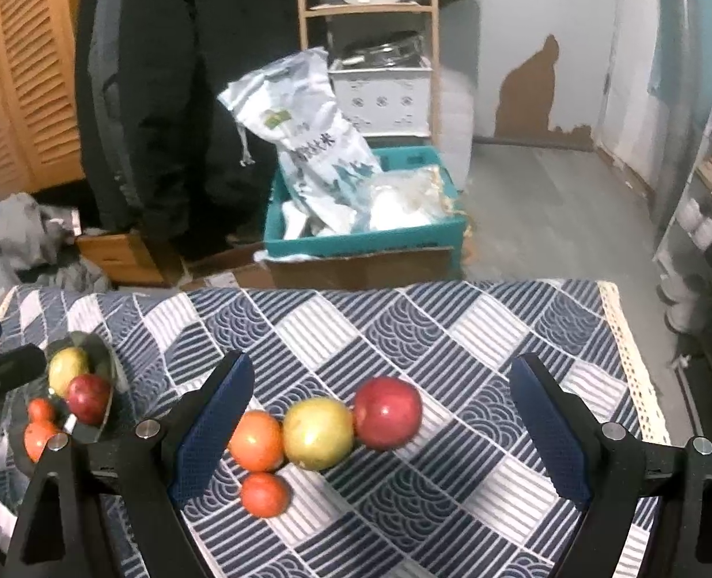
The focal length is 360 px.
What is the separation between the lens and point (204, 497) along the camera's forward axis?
0.975 feet

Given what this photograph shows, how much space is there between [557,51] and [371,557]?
1.806 meters

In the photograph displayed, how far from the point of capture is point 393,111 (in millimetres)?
715

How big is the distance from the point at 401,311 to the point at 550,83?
60.34 inches

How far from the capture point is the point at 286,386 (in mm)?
394

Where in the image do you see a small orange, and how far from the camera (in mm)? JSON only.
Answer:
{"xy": [264, 493], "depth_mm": 275}

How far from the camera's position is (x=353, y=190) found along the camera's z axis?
0.628 metres

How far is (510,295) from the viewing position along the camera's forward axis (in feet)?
1.375

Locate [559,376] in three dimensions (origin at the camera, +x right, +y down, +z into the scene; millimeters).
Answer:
(231, 105, 353)

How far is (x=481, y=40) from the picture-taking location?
1.178m

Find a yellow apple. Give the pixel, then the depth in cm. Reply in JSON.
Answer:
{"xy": [318, 434], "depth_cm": 29.5}

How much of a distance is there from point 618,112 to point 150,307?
1.931 metres

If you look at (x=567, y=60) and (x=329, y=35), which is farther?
(x=567, y=60)

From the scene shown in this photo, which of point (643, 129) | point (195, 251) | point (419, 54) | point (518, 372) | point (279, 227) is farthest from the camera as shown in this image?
point (643, 129)

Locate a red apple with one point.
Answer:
(88, 398)

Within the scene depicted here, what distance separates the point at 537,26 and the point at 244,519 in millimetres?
1798

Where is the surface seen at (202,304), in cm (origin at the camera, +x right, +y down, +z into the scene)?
(-21.0, 2.4, 45.5)

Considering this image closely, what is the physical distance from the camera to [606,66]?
112.6 cm

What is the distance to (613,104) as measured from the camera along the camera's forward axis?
1.213 metres

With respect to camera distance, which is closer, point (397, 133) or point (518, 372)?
point (518, 372)
